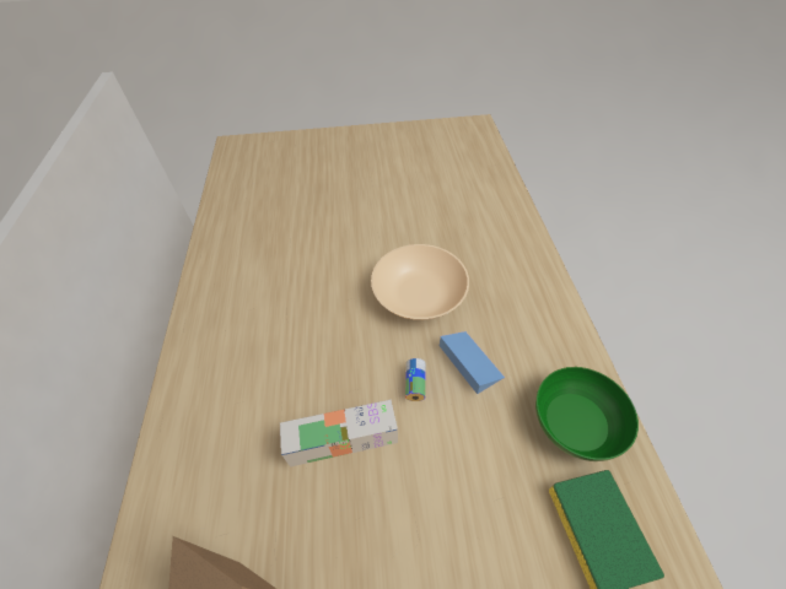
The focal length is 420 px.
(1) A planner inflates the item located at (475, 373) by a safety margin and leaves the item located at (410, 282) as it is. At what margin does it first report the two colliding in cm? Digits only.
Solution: 2.7
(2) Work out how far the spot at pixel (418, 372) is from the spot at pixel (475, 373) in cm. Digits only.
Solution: 7.5
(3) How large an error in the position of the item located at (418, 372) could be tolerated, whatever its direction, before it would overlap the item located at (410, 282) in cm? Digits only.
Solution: 5.7
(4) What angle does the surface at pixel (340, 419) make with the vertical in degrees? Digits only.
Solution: 90
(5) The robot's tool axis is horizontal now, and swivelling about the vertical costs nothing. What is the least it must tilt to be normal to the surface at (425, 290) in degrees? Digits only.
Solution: 90
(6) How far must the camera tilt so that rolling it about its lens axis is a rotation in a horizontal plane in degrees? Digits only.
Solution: 38
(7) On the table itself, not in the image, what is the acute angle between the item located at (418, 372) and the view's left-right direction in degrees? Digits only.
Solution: 88
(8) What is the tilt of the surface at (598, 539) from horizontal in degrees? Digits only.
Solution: 0
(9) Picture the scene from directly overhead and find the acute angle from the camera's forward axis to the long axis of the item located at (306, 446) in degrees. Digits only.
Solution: 79
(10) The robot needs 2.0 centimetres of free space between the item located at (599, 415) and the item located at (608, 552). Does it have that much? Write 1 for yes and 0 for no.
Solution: 0
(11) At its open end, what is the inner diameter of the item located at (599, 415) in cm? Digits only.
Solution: 11.2
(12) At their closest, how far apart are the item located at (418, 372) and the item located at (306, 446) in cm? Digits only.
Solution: 2.6
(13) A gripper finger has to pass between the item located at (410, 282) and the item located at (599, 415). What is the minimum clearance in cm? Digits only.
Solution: 15.0
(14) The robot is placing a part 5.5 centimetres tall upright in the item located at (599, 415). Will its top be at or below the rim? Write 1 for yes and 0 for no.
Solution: 0
